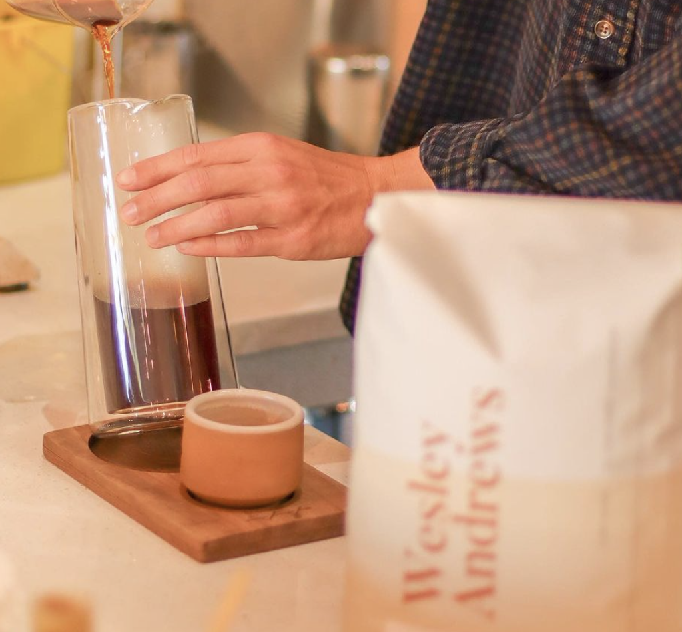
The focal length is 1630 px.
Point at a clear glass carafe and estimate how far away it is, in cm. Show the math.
Location: (140, 281)
Edge pixels: (115, 101), (159, 425)
Apparent span = sqrt((159 - 115)^2 + (425 - 101)^2) = 327 px
Physical span ≈ 19.9 cm
Distance = focal length * physical span / apparent span = 1630 * 19.9 / 327 = 99.2 cm
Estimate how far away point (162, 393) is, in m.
0.993
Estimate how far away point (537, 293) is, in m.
0.702
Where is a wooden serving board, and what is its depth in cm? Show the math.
Location: (198, 515)
Edge pixels: (45, 456), (341, 534)
Apparent span = sqrt((341 - 45)^2 + (534 - 456)^2) = 306 px
Physical span ≈ 17.2 cm
Distance = focal length * physical span / apparent span = 1630 * 17.2 / 306 = 91.6 cm
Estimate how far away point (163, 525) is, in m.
0.898
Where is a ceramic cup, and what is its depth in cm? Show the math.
Location: (242, 447)
Edge pixels: (182, 455), (303, 438)
Apparent span = sqrt((303 - 182)^2 + (455 - 438)^2) = 122 px
Physical span ≈ 6.7 cm
Distance = focal length * physical span / apparent span = 1630 * 6.7 / 122 = 89.5 cm
